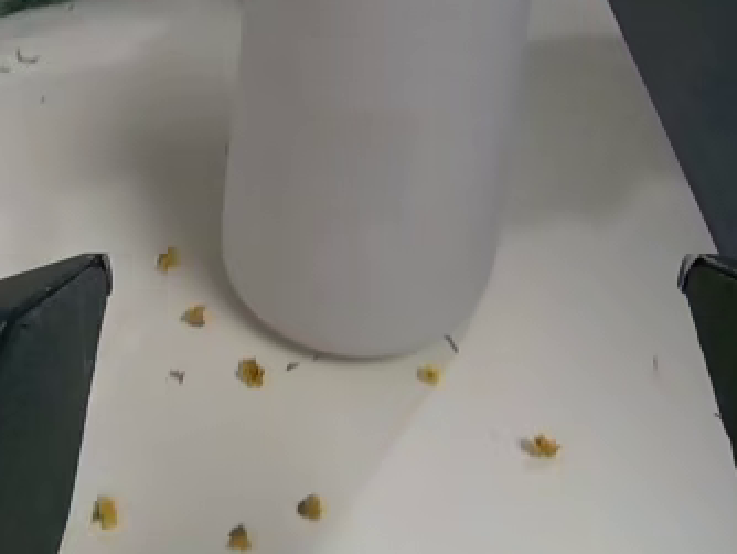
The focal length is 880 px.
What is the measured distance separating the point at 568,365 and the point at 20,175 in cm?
18.1

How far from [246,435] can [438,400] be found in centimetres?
5.3

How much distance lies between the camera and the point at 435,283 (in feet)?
0.733

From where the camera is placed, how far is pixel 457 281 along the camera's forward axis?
230 millimetres

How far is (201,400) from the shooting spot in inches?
9.09

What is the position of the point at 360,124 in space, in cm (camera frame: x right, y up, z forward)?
(-0.2, 3.2, 18.3)

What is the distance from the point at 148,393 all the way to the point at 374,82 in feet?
0.353

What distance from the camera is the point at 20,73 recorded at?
0.304 m

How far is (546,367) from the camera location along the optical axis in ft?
0.817

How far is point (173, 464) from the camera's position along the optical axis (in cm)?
21.9

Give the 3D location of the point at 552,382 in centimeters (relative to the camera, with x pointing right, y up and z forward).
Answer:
(5.1, -2.9, 24.6)

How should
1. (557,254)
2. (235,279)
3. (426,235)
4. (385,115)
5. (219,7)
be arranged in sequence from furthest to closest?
1. (219,7)
2. (557,254)
3. (235,279)
4. (426,235)
5. (385,115)

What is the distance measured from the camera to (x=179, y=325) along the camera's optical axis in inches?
9.64

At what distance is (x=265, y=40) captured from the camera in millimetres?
183

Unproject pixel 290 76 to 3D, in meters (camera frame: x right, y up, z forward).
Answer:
(-0.017, 0.043, 0.182)

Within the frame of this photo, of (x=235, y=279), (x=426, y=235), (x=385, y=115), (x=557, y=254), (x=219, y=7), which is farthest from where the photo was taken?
(x=219, y=7)

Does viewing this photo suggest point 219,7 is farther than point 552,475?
Yes

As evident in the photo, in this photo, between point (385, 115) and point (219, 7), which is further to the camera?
point (219, 7)

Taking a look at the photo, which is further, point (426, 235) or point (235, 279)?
point (235, 279)

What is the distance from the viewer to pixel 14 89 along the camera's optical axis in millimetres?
299

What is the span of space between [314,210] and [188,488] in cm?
7.6

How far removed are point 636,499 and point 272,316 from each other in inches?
4.10

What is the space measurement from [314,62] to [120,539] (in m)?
0.120
